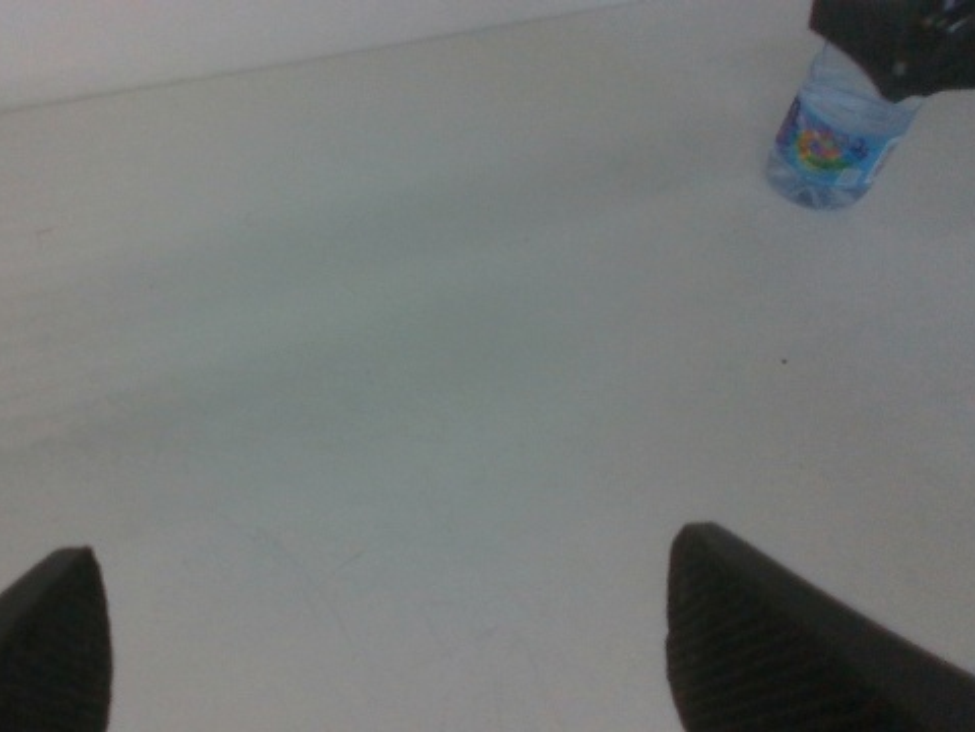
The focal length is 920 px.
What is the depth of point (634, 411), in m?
0.469
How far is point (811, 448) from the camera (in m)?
0.461
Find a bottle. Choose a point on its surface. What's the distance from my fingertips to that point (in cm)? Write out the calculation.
Where the fingertips would meet: at (406, 592), depth ≈ 11.9 cm
Bottle: at (843, 129), depth ≈ 53.0 cm
Ahead = object depth - fingertip depth = 53.0 - 11.9 = 41.1 cm
Right of the fingertips ≈ 26.4 cm
Down from the fingertips ≈ -16.7 cm
Straight-line distance = √(ahead² + right² + down²) = √(41.1² + 26.4² + (-16.7)²) = 51.6 cm
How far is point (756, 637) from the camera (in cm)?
9.6
